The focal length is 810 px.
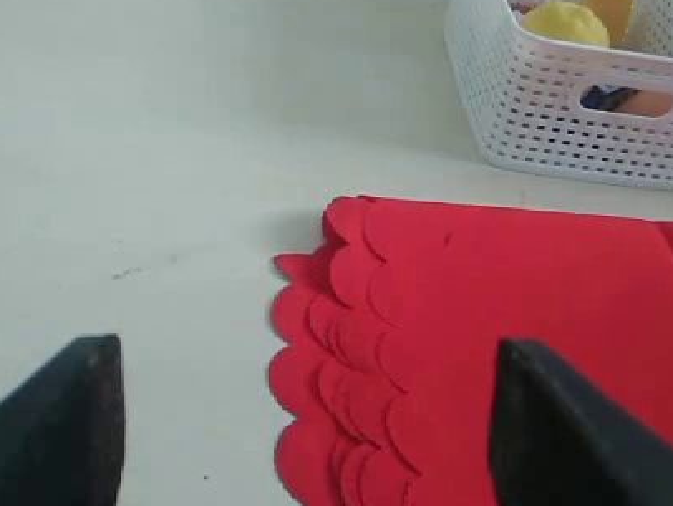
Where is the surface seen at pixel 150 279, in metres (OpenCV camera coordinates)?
(-0.085, 0.012, 0.372)

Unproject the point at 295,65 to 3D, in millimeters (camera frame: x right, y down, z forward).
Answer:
(-28, -128, 549)

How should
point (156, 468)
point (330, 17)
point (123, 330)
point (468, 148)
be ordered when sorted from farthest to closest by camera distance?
point (330, 17)
point (468, 148)
point (123, 330)
point (156, 468)

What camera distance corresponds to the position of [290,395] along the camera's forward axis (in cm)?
33.7

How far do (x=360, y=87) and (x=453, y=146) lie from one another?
0.082 metres

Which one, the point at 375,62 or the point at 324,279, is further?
the point at 375,62

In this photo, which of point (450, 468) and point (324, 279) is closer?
point (450, 468)

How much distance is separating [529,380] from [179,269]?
292 mm

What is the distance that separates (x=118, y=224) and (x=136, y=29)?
21.0cm

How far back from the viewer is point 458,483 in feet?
1.048

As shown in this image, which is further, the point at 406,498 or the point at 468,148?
the point at 468,148

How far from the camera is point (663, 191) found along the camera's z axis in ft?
1.672

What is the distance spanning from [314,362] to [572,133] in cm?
22.6

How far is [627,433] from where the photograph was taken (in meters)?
0.092

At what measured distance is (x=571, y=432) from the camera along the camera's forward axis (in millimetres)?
93

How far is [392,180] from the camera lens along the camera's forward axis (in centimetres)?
46.6

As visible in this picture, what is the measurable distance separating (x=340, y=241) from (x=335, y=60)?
0.684ft

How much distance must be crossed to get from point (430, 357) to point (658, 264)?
0.150 meters

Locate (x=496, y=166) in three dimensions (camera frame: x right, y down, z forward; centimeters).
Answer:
(9.7, -5.3, 49.7)

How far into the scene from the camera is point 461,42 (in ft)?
1.852

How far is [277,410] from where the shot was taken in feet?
1.088

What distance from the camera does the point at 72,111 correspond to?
0.461 meters

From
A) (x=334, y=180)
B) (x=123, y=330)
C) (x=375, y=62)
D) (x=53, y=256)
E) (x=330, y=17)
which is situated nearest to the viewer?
(x=123, y=330)
